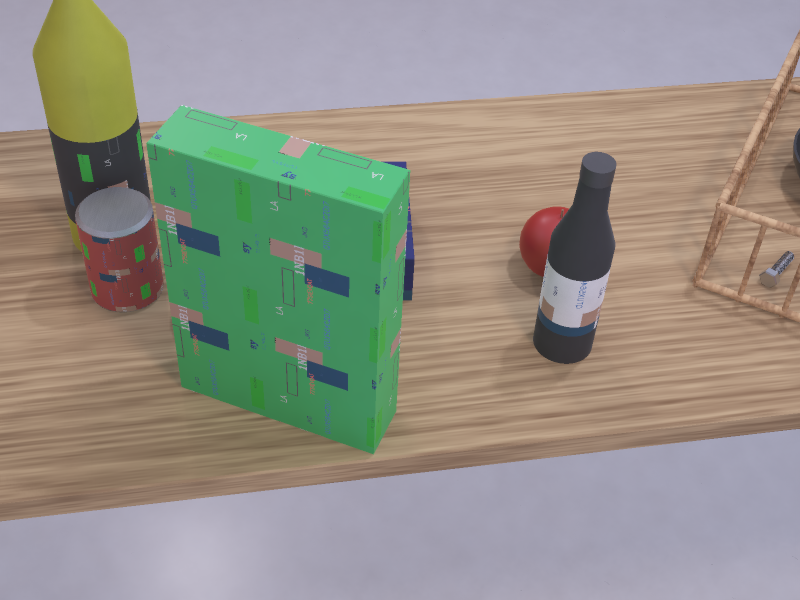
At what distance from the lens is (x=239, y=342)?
1.036 metres

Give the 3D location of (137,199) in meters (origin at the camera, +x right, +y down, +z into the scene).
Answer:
(-0.257, -0.098, 1.142)

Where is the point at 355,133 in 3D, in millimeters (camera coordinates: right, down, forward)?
(-54, -201, 1408)

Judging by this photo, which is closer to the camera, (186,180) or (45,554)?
(186,180)

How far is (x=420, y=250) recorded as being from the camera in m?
1.268

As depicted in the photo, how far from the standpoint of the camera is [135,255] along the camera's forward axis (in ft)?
3.719

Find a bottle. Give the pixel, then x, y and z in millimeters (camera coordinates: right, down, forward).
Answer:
(577,267), at (162, -30, 1067)

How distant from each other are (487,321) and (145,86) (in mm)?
2029

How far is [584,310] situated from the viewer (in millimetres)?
1107

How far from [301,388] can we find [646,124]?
633 mm

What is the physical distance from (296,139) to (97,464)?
360 mm

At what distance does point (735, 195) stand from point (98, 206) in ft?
2.276

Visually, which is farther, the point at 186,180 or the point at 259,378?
the point at 259,378

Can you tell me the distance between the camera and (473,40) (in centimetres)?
320.6

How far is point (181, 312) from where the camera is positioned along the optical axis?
40.90 inches

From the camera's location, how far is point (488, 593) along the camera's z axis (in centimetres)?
200.6

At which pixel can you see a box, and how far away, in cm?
(282,273), 95.1 cm

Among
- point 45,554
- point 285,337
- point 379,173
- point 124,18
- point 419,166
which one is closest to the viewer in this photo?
point 379,173

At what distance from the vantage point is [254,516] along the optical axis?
82.56 inches
